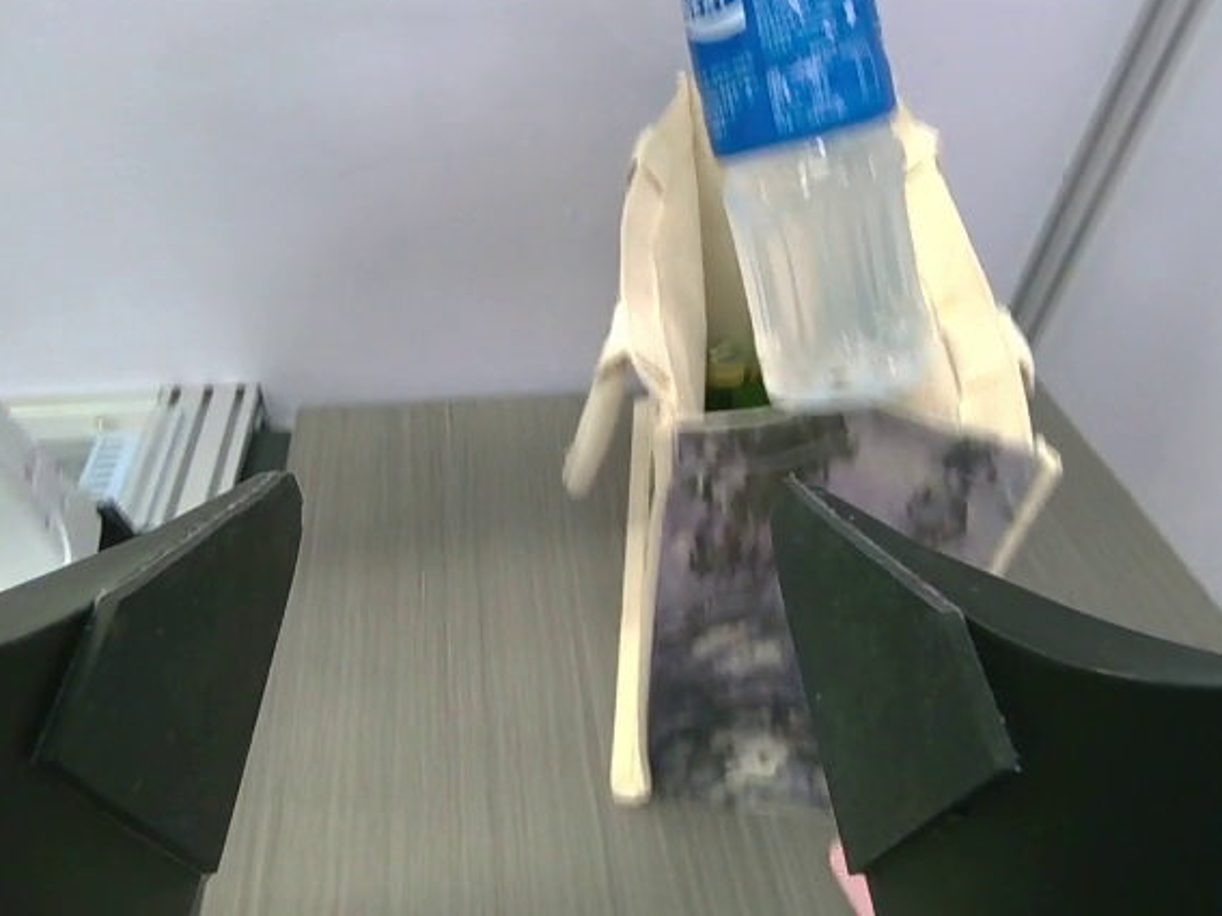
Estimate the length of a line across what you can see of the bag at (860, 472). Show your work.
Actual size ≈ 20.3 cm
Edge pixels: (578, 425), (1041, 503)
Apparent size = √((1041 − 578)² + (503 − 425)²) = 470 px
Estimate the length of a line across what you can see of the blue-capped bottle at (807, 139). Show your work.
Actual size ≈ 5.9 cm
Edge pixels: (717, 159), (890, 121)
Apparent size = √((890 − 717)² + (159 − 121)²) = 177 px
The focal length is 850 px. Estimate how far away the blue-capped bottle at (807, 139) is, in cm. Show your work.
Distance from the camera = focal length × actual size ÷ apparent size = 850 × 5.9 ÷ 177 = 28.3 cm
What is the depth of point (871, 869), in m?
0.104
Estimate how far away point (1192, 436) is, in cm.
63.0
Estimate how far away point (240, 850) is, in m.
0.485
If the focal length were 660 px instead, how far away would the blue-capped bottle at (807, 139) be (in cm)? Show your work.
Distance from the camera = focal length × actual size ÷ apparent size = 660 × 5.9 ÷ 177 = 22.0 cm
